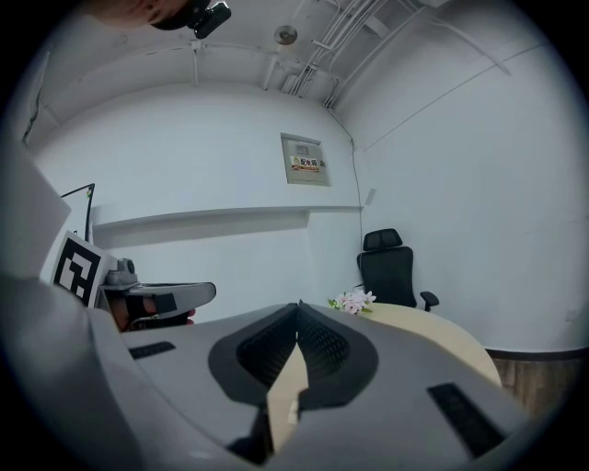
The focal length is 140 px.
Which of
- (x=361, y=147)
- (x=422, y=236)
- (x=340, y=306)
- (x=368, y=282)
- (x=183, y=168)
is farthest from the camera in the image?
(x=361, y=147)

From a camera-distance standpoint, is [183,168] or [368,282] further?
[368,282]

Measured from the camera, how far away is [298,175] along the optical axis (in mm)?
1171

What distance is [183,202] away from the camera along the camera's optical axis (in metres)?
0.718

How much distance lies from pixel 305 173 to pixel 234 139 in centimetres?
67.3

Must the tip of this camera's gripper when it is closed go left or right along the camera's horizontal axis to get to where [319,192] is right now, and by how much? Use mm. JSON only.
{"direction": "right", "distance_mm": 198}

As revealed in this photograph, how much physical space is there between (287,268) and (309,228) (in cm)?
38.9

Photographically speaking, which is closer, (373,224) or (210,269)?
(210,269)

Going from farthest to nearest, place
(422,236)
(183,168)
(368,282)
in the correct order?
(368,282) > (422,236) > (183,168)

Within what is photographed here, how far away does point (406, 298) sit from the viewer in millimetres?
949

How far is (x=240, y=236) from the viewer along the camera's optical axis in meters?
0.988

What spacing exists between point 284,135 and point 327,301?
158.6cm

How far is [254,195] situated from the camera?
0.926 meters

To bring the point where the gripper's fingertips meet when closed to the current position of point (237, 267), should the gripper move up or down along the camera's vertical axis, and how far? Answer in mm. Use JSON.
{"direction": "down", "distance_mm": 182}

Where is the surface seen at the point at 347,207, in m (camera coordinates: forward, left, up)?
(1.301, -0.487, 0.270)

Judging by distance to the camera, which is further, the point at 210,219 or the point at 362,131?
the point at 362,131

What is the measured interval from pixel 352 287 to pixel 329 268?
0.329 meters

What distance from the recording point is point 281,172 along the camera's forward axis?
1.046 m

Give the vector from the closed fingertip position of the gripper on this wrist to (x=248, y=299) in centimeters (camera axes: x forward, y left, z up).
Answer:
(82.9, 35.3, -42.4)

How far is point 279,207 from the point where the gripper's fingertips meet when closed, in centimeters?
95.3

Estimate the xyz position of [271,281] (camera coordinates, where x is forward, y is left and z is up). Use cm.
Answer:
(103.5, 20.0, -35.9)

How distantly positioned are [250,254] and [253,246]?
59 millimetres

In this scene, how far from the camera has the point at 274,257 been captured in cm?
107.7

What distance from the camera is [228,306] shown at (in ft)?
2.836

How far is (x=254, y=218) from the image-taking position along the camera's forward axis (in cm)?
105.6

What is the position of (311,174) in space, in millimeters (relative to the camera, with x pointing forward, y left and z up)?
(1229, -129, 567)

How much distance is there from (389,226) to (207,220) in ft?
5.179
